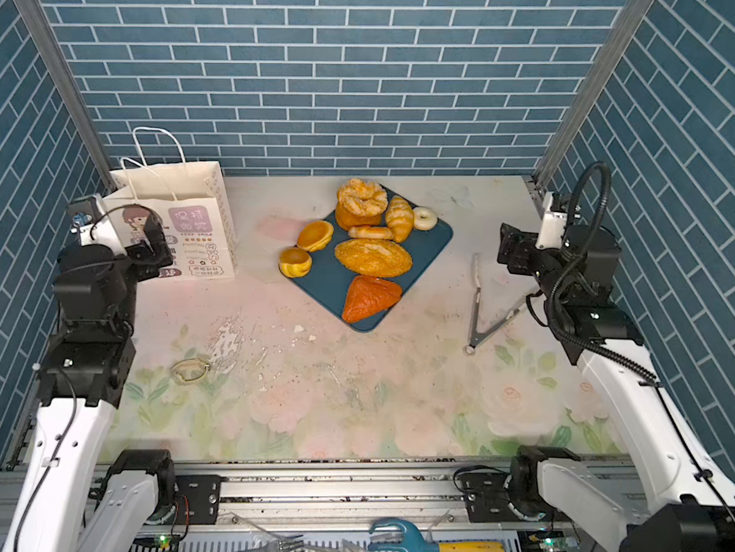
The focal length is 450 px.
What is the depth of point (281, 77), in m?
1.038
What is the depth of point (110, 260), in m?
0.507
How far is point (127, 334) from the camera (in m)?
0.527
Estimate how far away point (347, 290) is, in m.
1.002
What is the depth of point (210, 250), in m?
0.955
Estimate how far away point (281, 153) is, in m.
1.230
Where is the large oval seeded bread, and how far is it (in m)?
(354, 256), 1.019 m
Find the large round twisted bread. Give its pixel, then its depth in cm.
(355, 195), 112.0 cm
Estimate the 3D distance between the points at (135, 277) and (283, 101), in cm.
63.0
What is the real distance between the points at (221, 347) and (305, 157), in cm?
56.2
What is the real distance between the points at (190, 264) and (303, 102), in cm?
46.8
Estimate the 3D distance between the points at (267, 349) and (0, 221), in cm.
55.9
